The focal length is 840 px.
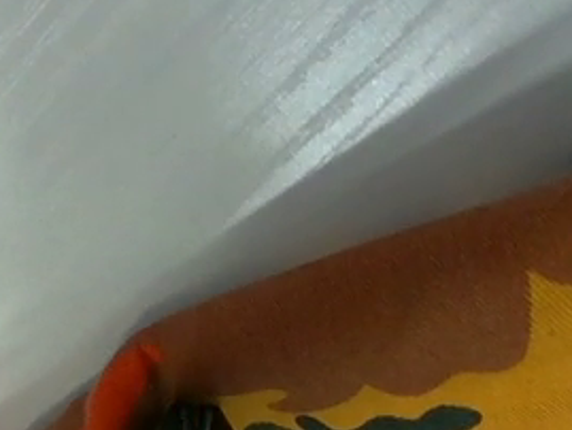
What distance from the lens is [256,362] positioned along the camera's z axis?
13.7 centimetres

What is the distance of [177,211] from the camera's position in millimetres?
130

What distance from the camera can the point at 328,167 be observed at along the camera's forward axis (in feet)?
0.428

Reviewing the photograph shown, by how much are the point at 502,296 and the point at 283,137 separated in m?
0.041

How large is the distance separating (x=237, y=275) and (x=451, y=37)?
0.160 feet

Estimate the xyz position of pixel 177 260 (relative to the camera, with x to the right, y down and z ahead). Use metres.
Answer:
(-0.018, 0.007, 0.135)

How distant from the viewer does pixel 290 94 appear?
0.406 ft

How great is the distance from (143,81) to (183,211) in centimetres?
2.2

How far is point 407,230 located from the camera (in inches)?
5.39

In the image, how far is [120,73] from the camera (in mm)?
118

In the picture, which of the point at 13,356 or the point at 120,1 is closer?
the point at 120,1

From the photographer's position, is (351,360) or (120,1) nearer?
(120,1)

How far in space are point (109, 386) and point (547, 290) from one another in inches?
2.80

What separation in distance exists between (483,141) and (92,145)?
0.059m

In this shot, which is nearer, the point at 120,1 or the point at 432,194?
the point at 120,1

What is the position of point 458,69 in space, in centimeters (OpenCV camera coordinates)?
(2.4, -2.0, 12.6)

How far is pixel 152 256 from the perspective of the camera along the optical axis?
134 mm

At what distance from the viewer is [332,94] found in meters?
0.125

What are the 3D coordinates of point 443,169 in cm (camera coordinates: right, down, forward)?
(2.4, -0.7, 13.4)

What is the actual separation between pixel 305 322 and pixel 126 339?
0.031 m

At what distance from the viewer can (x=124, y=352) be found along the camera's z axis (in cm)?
13.8
